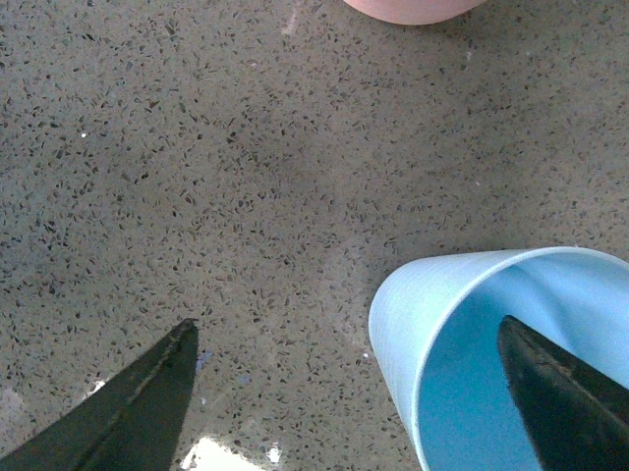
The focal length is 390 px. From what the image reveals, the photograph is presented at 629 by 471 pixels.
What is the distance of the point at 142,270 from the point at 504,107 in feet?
0.563

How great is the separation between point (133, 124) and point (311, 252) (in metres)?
0.089

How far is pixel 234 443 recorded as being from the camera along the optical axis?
16.4 centimetres

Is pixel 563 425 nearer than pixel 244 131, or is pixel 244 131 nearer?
pixel 563 425

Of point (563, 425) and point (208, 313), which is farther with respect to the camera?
point (208, 313)

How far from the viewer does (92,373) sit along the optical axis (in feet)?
0.512

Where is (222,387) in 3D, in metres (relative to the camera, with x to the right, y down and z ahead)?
(-0.038, 0.061, 0.163)

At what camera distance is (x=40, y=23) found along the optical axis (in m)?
0.151

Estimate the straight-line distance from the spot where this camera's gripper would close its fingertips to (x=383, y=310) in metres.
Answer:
0.045

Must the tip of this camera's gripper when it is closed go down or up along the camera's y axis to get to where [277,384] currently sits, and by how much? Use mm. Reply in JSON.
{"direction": "down", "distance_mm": 39}

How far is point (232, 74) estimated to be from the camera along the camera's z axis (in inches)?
6.31

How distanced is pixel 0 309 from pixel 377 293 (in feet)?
0.491

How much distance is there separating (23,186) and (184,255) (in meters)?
0.067

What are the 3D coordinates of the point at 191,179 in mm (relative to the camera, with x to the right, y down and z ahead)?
(-50, -25, 159)

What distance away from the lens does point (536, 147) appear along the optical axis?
17.7 centimetres

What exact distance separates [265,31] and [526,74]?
118 millimetres

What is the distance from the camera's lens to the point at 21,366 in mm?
153

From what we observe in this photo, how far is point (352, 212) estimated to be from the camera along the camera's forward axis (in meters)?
0.167

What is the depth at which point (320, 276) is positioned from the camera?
0.546ft

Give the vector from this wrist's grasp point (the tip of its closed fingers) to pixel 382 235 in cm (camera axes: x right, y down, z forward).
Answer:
(2.2, -2.4, 6.9)

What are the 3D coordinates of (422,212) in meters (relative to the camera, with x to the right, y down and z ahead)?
(0.047, -0.012, 0.171)

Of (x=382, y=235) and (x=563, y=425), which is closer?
(x=563, y=425)

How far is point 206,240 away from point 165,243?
1.6 cm

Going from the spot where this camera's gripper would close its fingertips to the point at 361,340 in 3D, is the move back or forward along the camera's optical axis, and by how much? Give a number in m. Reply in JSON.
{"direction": "forward", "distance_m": 0.069}

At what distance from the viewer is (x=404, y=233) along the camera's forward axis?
170mm
